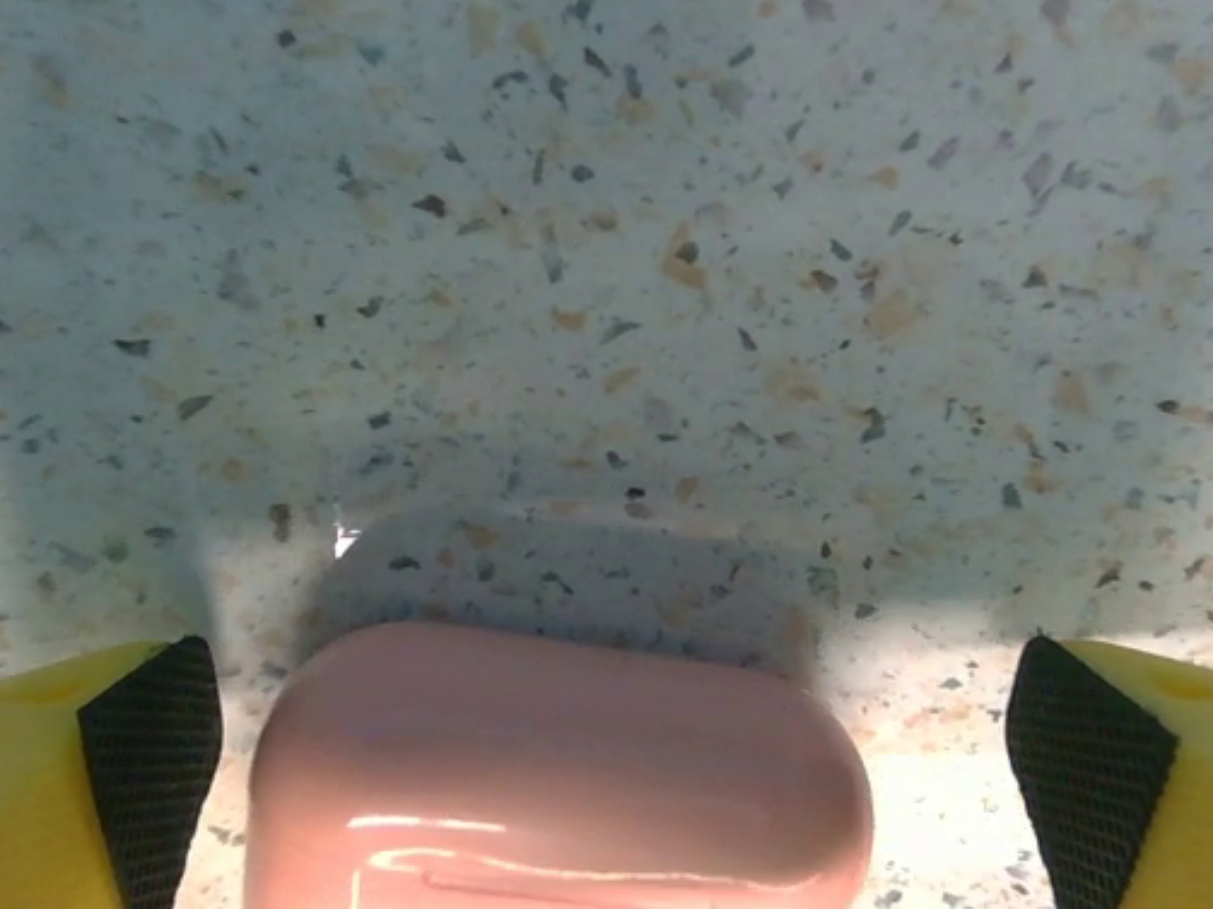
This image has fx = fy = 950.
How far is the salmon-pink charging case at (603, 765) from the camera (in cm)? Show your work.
True size: about 5.7 cm
Edge pixels: (254, 765), (862, 765)
Apparent size = 862 - 254 = 608 px
Depth = focal length * true size / apparent size = 950 * 5.7 / 608 = 8.9 cm
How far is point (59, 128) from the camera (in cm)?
8.0
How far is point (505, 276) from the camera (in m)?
0.086
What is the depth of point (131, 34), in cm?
7.8
